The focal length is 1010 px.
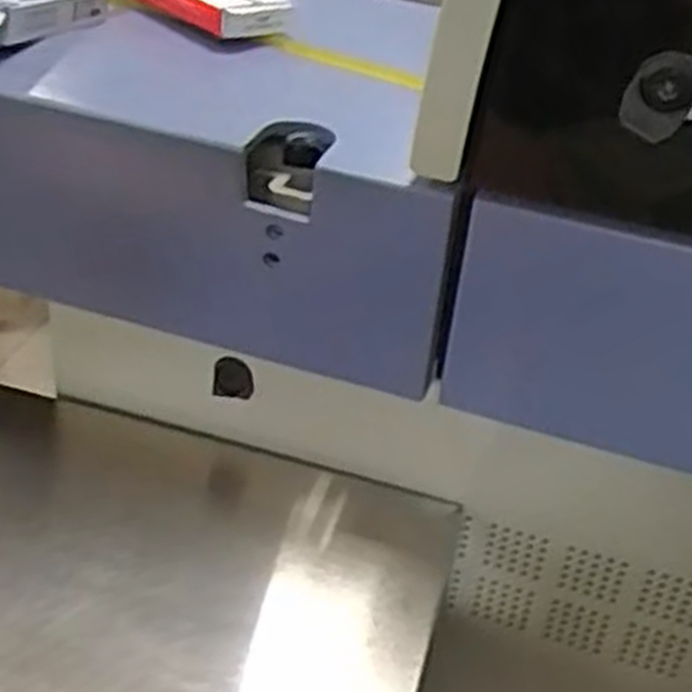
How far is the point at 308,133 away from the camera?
631 mm

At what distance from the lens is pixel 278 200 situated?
62.1 centimetres

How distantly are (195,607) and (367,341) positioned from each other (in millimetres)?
206

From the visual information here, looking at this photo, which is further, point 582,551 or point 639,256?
point 582,551

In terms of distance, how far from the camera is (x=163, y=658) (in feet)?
2.083

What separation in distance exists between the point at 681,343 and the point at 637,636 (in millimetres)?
324

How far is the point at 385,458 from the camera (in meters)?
0.798

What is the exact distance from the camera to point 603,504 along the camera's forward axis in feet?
2.416

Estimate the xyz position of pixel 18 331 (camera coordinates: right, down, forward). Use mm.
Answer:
(-622, -28, 1909)

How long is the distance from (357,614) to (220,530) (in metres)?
0.124

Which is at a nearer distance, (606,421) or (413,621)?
(606,421)

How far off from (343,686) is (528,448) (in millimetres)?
222

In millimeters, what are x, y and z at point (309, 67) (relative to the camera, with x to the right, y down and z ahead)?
(-26, -202, 719)

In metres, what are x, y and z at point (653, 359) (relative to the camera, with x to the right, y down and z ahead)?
(0.174, 0.007, 0.571)

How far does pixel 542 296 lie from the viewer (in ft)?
1.899

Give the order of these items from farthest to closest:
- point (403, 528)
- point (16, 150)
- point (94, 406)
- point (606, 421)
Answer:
point (94, 406) > point (403, 528) > point (16, 150) > point (606, 421)

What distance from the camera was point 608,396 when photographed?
599mm

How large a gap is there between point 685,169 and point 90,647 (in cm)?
67.4

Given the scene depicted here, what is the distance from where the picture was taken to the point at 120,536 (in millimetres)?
720

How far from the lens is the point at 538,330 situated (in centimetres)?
59.5

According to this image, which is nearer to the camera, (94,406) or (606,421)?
(606,421)

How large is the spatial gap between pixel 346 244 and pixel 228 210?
0.078m

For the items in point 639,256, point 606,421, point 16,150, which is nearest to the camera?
point 639,256
